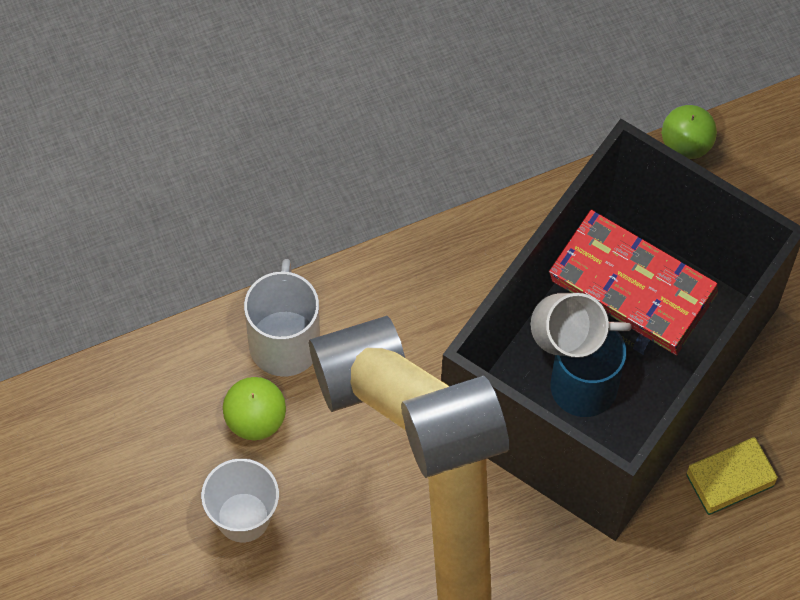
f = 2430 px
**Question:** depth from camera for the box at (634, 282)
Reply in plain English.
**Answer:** From where the picture was taken, the box at (634, 282) is about 9.4 ft away.

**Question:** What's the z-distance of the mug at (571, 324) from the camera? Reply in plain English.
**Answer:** From the viewpoint of this photo, the mug at (571, 324) is 9.6 ft away.

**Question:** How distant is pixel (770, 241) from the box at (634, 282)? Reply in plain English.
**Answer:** The Euclidean distance from the box at (634, 282) to pixel (770, 241) measures 0.6 ft.

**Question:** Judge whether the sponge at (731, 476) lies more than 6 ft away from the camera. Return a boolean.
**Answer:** true

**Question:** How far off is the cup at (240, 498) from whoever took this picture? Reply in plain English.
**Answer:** The distance between the lens and the cup at (240, 498) is 9.7 ft.

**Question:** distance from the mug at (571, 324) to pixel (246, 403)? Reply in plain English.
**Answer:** The distance separating the mug at (571, 324) and pixel (246, 403) is roughly 1.3 ft.

